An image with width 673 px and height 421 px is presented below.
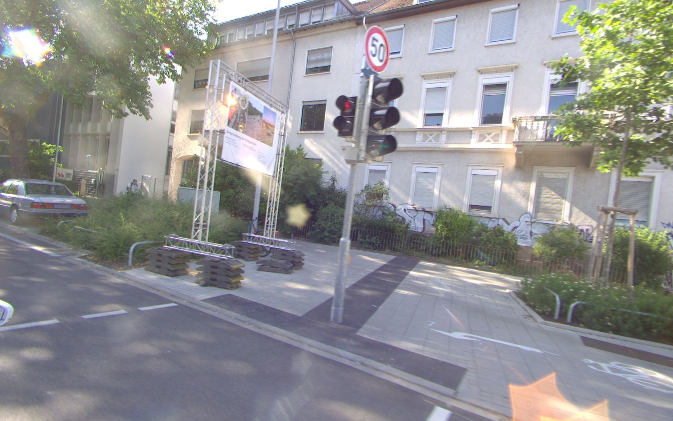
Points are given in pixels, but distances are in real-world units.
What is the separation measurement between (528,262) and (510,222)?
1696 millimetres

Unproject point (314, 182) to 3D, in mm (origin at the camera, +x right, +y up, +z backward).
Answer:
(-1002, 1563, -14910)

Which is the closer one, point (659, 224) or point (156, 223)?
point (156, 223)

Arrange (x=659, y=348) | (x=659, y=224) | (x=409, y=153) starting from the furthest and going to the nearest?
(x=409, y=153) > (x=659, y=224) > (x=659, y=348)

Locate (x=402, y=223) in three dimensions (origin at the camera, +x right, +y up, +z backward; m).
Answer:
(2.99, -0.16, -16.00)

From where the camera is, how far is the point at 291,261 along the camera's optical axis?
849 centimetres

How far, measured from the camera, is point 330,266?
9.61m

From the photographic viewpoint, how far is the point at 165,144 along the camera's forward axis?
3387 centimetres

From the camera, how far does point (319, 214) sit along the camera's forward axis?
14.7 meters

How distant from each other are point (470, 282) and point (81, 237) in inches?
393

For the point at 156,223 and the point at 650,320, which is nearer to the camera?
the point at 650,320

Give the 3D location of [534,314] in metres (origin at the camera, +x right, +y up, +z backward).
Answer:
(3.83, -1.77, -6.74)

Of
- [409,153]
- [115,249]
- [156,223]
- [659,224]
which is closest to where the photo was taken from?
[115,249]

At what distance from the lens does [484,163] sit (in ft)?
49.6

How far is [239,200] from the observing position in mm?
15918

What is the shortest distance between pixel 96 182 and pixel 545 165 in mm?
32990

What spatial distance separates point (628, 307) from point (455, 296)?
2997mm

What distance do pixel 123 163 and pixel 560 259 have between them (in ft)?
109

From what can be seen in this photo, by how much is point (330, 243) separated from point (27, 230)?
9.90 metres

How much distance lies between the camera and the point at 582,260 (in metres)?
12.2

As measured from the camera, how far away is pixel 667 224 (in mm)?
12044

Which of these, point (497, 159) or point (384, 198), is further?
point (384, 198)

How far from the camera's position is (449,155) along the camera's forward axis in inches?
627
